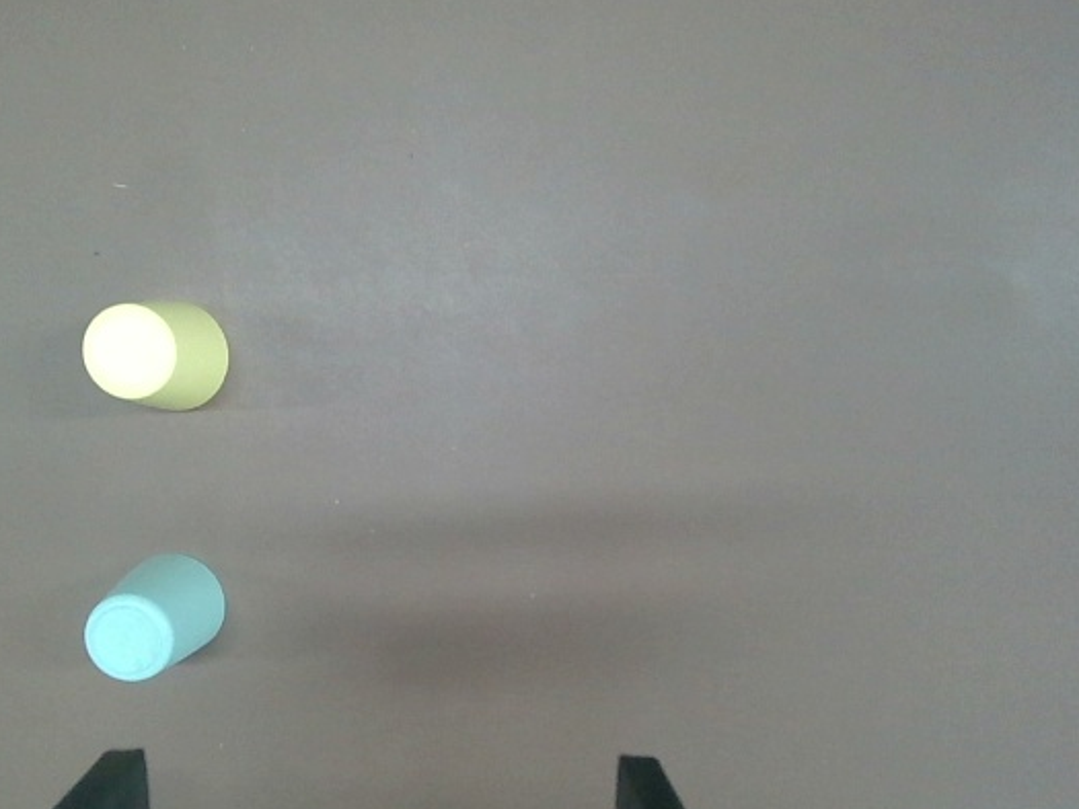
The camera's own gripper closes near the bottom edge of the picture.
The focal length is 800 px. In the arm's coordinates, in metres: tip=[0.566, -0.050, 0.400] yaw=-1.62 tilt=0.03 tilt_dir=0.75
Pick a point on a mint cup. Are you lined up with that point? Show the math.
Mint cup: at (165, 608)
Spot straight below the gripper: (434, 513)
Gap right in the picture ≈ -0.168 m
Gap up in the picture ≈ -0.049 m
Picture right, in the arm's axes = (cos(yaw), sin(yaw)) = (cos(-1.62), sin(-1.62)) = (-0.049, -0.999)
Picture up, in the arm's axes = (-sin(yaw), cos(yaw)) = (0.999, -0.049)
Move = gap right × picture right + gap up × picture up = -0.168 × (-0.049, -0.999) + (-0.049) × (0.999, -0.049) = (-0.041, 0.170) m
Goal = tip + move = (0.566, -0.050) + (-0.041, 0.170) = (0.525, 0.120) m
Length of the move = √((-0.041)² + 0.170²) = 0.175 m
Lined up (within 0.02 m)? 0.175 ≥ 0.02, so no
